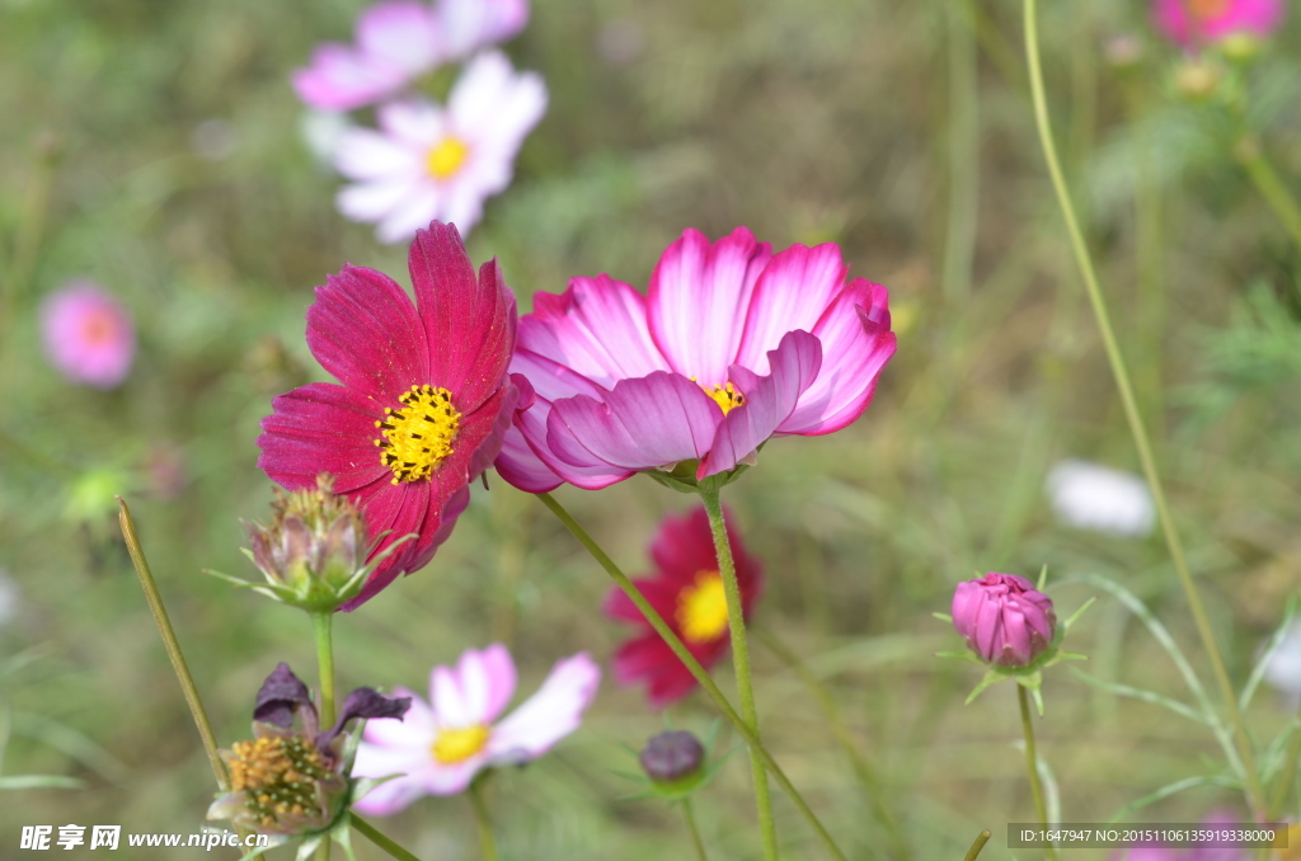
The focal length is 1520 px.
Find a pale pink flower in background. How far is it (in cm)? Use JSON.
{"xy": [470, 728], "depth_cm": 32.3}
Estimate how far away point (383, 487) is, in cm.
23.9
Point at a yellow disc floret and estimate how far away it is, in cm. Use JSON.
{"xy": [418, 433], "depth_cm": 23.5}
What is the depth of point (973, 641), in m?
0.228
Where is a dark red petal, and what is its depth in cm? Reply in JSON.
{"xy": [463, 316], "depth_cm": 22.6}
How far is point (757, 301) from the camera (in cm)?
24.1
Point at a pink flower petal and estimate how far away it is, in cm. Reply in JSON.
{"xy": [635, 424], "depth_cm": 21.0}
